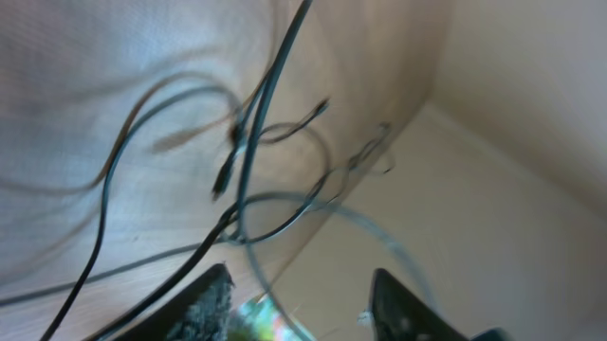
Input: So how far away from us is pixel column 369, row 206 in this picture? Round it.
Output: 92 cm.
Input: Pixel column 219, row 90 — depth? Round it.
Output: 22 cm.
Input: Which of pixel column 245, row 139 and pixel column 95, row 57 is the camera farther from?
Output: Pixel column 245, row 139.
